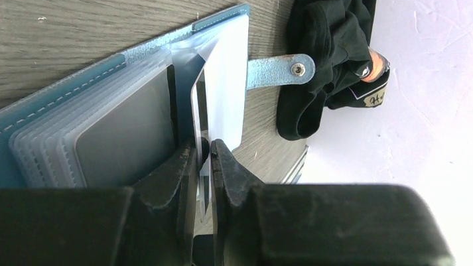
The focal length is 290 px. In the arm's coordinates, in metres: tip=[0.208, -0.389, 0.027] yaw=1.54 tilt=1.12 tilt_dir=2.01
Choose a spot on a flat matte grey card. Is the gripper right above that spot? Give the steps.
Flat matte grey card: at (125, 140)
Where the gripper would land: (182, 136)
Gap right in the picture ≈ -0.052 m
Gap up in the picture ≈ 0.030 m
Picture right, in the arm's axes = (cos(yaw), sin(yaw)) = (cos(1.54), sin(1.54)) = (0.031, 1.000)
Picture up, in the arm's axes = (-sin(yaw), cos(yaw)) = (-1.000, 0.031)
Move = gap right × picture right + gap up × picture up = -0.052 × (0.031, 1.000) + 0.030 × (-1.000, 0.031) = (-0.032, -0.051) m
Target = tip + move = (0.208, -0.389) + (-0.032, -0.051) = (0.176, -0.440) m
Length of the move = √((-0.032)² + (-0.051)²) = 0.060 m
Lined up (within 0.02 m)? 0.060 ≥ 0.02, so no
